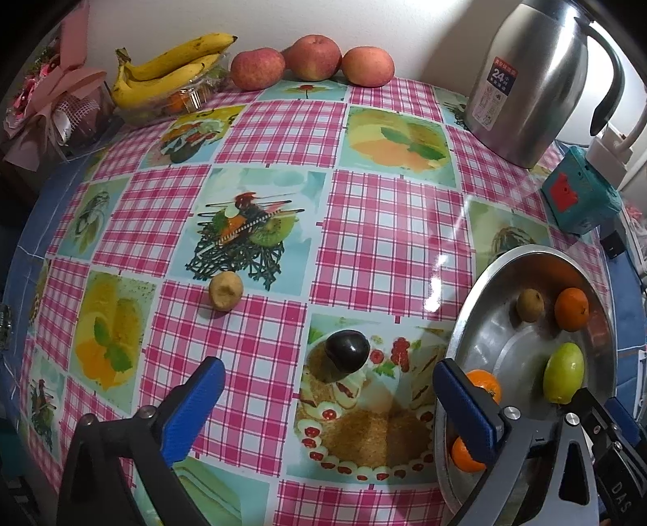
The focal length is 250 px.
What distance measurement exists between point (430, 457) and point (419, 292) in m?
0.120

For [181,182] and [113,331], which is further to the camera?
[181,182]

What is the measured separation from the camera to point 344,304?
16.6 centimetres

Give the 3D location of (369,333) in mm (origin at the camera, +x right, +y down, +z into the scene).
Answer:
(30, 46, 158)

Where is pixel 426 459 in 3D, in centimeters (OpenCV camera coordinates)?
(7.0, 13.0, 11.9)

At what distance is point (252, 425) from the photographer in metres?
0.133

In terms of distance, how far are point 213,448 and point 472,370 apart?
189 millimetres

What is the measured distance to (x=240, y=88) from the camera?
28.8 cm

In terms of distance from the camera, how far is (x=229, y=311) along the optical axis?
0.543 feet

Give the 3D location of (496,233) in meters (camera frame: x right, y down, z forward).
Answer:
(0.157, -0.030, 0.188)

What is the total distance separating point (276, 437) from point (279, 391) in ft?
0.103

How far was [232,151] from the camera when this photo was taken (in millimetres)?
230

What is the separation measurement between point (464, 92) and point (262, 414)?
497mm

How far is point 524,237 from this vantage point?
0.615 ft

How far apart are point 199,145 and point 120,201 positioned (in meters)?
0.116

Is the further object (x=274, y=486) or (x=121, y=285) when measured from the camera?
(x=121, y=285)

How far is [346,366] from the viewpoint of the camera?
136 millimetres

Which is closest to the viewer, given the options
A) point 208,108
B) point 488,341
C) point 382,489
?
point 382,489

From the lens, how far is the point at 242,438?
5.06 inches

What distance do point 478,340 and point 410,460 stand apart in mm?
98

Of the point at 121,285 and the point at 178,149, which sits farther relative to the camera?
the point at 178,149

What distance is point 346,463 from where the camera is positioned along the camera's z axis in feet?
0.399

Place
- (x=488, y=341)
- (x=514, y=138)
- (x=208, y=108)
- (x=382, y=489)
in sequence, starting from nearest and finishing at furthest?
(x=382, y=489) → (x=488, y=341) → (x=514, y=138) → (x=208, y=108)
